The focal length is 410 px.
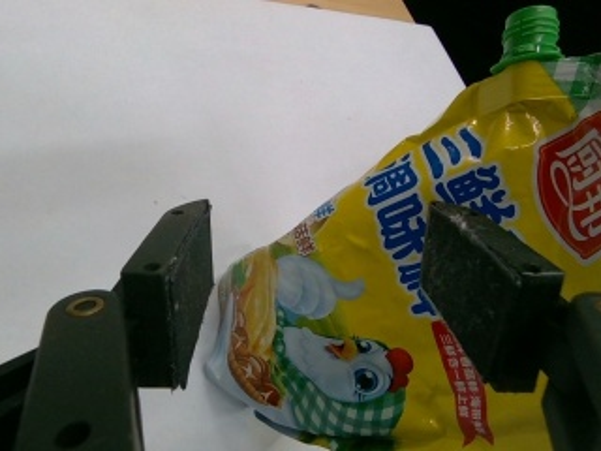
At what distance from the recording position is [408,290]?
0.502ft

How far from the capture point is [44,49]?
0.712ft

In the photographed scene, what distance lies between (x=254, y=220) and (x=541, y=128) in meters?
0.172

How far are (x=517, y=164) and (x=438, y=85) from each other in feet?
1.460

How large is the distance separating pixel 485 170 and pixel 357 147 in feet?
0.784

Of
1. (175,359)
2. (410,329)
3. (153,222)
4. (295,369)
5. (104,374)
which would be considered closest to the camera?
(104,374)

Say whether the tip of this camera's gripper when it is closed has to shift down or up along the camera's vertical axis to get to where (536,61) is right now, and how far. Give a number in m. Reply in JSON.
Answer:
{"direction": "up", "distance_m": 0.056}

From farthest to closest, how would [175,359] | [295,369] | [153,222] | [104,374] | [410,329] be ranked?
[153,222] → [295,369] → [410,329] → [175,359] → [104,374]

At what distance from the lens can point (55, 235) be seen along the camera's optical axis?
18.6cm

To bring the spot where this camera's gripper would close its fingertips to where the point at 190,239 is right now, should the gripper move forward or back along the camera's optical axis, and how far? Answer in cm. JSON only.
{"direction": "back", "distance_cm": 2.5}

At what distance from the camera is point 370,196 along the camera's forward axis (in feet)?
0.521

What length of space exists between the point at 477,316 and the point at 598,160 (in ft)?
0.245

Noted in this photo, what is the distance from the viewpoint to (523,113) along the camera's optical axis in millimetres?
139

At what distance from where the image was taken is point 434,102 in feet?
1.685

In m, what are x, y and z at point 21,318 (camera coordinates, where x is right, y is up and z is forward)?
(-0.118, -0.039, 0.165)

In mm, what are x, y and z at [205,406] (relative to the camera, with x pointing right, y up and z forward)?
(-48, -91, 201)

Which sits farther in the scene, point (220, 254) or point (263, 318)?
point (220, 254)

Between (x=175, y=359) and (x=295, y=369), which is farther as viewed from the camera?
(x=295, y=369)

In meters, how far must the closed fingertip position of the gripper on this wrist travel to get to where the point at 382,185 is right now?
0.057

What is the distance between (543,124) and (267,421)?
0.167 metres

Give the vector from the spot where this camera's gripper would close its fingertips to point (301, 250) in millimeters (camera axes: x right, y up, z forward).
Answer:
(-3, -9, 59)

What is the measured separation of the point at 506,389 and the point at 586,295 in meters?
0.022

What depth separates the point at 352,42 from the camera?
0.444 meters

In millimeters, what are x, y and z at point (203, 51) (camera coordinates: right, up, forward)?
(-72, 128, 296)

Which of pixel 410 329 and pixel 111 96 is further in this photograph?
pixel 111 96

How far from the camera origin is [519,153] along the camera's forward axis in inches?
5.42

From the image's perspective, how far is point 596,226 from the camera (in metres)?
0.116
